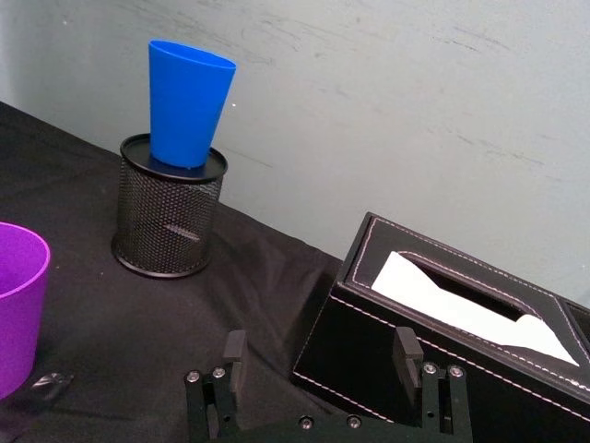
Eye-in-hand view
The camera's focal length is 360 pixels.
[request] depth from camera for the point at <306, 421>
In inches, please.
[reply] 4.0 inches.
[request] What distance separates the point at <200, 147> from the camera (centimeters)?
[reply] 28.0 centimeters.
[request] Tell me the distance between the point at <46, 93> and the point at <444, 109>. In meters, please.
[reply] 0.858 meters.
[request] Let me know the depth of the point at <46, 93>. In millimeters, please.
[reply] 828 millimeters.
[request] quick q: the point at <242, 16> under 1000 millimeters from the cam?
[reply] Yep.
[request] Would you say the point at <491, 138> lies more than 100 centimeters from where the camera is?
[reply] Nope.
